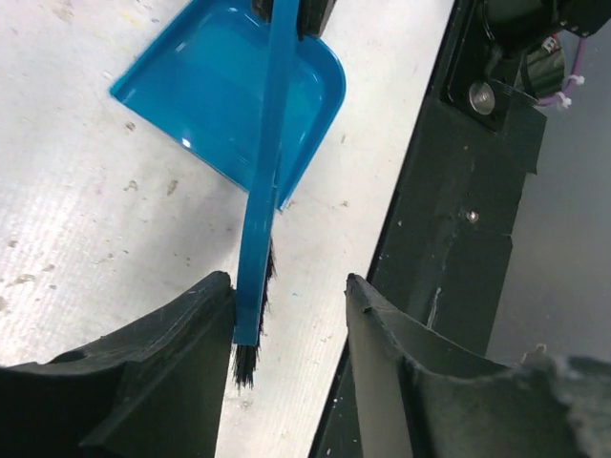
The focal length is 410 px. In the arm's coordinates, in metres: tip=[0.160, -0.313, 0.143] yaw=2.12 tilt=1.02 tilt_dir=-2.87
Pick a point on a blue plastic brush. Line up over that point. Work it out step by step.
Blue plastic brush: at (255, 267)
Where the gripper would land: (212, 273)
Offset right in the image ≈ -0.015 m (measured parallel to the ground, though from here the point appears right of the landing spot)
Offset up in the image ≈ 0.004 m
Image right, in the arm's axes = (cos(yaw), sin(yaw)) = (cos(2.12), sin(2.12)) = (-0.522, 0.853)
Image up, in the arm's axes = (-sin(yaw), cos(yaw)) = (-0.853, -0.522)
Move = offset right * image right + offset up * image up = -0.015 * (-0.522, 0.853) + 0.004 * (-0.853, -0.522) = (0.004, -0.015) m
Target = tip + move = (0.160, -0.313) + (0.004, -0.015) = (0.164, -0.328) m
Distance to move = sqrt(0.004^2 + (-0.015)^2) = 0.016 m
Lined up to begin with (within 0.02 m)? 0.016 < 0.02, so yes
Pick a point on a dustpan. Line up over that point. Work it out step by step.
Dustpan: at (190, 86)
Where the gripper would land: (212, 273)
Offset right in the image ≈ -0.019 m
Offset up in the image ≈ 0.122 m
Image right, in the arm's axes = (cos(yaw), sin(yaw)) = (cos(2.12), sin(2.12)) = (-0.522, 0.853)
Image up, in the arm's axes = (-sin(yaw), cos(yaw)) = (-0.853, -0.522)
Move = offset right * image right + offset up * image up = -0.019 * (-0.522, 0.853) + 0.122 * (-0.853, -0.522) = (-0.094, -0.080) m
Target = tip + move = (0.160, -0.313) + (-0.094, -0.080) = (0.066, -0.393) m
Distance to move = sqrt((-0.094)^2 + (-0.080)^2) = 0.123 m
Lined up to begin with (within 0.02 m)? 0.123 >= 0.02, so no
